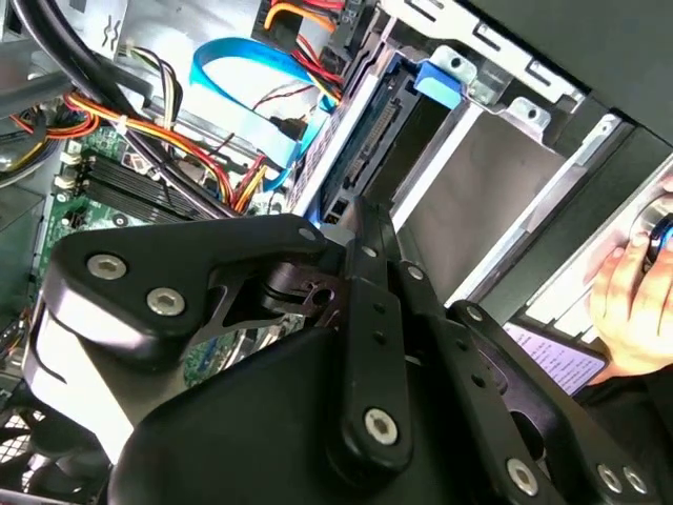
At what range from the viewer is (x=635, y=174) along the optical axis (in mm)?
149

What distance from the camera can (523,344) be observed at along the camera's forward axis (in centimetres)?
41.9

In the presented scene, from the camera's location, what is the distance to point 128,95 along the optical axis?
0.284 m

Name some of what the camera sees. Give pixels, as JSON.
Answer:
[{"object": "curled blue ribbon cable", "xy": [248, 48]}]

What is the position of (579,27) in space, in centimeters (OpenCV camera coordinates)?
(7.4, -6.8, 12.5)

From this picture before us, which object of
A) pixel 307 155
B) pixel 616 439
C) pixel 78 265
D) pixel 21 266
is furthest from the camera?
pixel 616 439

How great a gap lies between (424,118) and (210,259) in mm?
105

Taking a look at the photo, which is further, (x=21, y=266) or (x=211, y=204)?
(x=21, y=266)

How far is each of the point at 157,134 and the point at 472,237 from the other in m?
0.176

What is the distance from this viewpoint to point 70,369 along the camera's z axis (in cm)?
7.0

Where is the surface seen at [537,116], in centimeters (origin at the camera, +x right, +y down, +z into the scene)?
(7.5, -5.0, 15.3)

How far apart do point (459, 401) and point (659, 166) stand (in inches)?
5.12

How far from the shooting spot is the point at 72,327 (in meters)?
0.068

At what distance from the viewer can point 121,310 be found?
6.6 cm

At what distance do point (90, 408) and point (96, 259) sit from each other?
0.025m

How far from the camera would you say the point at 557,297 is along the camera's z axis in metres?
0.405

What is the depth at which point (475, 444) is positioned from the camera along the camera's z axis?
0.071 meters

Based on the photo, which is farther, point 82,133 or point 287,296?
point 82,133
